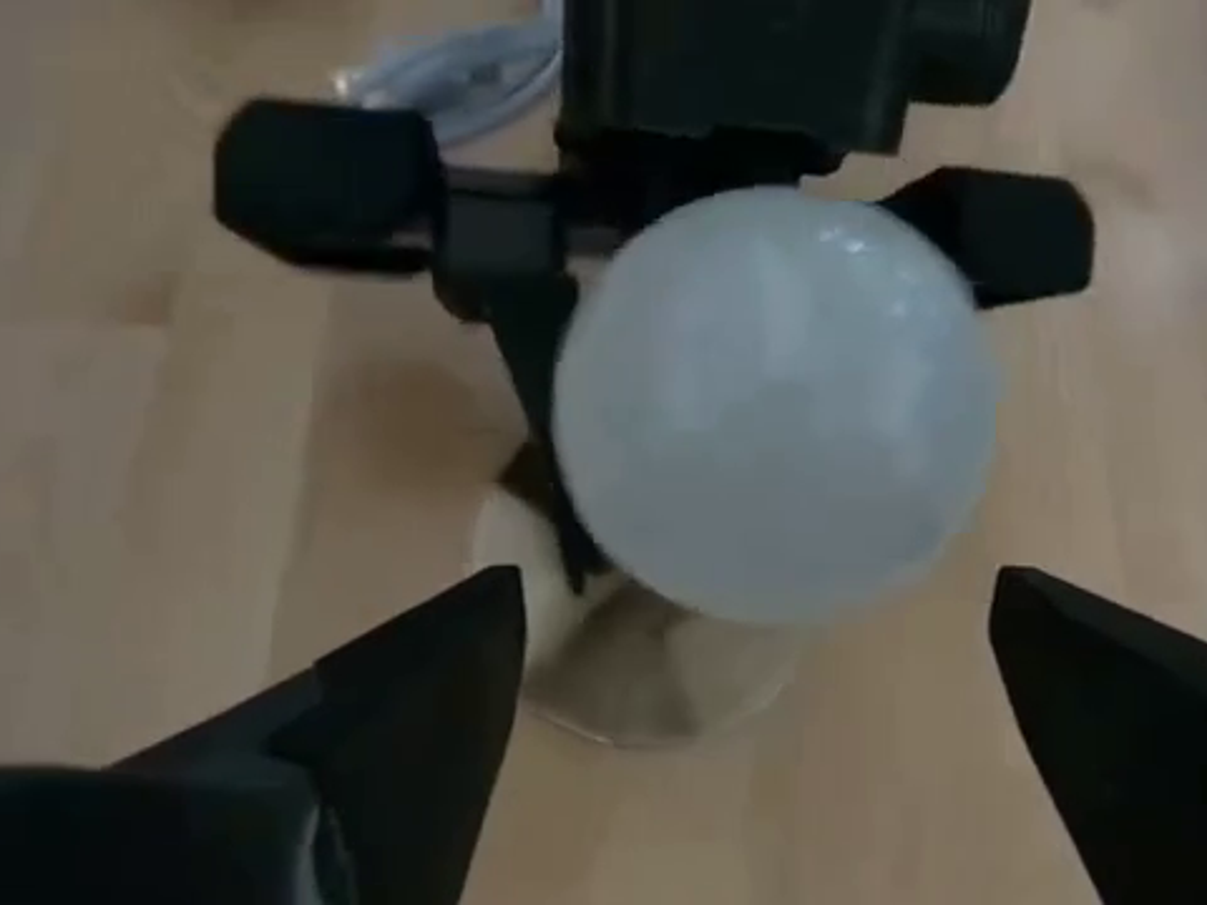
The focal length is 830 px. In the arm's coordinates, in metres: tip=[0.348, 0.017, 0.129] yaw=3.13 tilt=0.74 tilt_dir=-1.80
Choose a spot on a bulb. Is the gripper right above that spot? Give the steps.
Bulb: at (768, 400)
Spot straight below the gripper: (630, 681)
Gap right in the image ≈ -0.004 m
Gap up in the image ≈ 0.018 m
Image right, in the arm's axes = (cos(yaw), sin(yaw)) = (cos(3.13), sin(3.13)) = (-1.000, 0.012)
Image up, in the arm's axes = (-sin(yaw), cos(yaw)) = (-0.012, -1.000)
Move = gap right · image right + gap up · image up = -0.004 · (-1.000, 0.012) + 0.018 · (-0.012, -1.000) = (0.004, -0.018) m
Target = tip + move = (0.348, 0.017) + (0.004, -0.018) = (0.352, -0.001) m
Length of the move = √(0.004² + (-0.018)²) = 0.018 m
Lined up (within 0.02 m)? 0.018 < 0.02, so yes
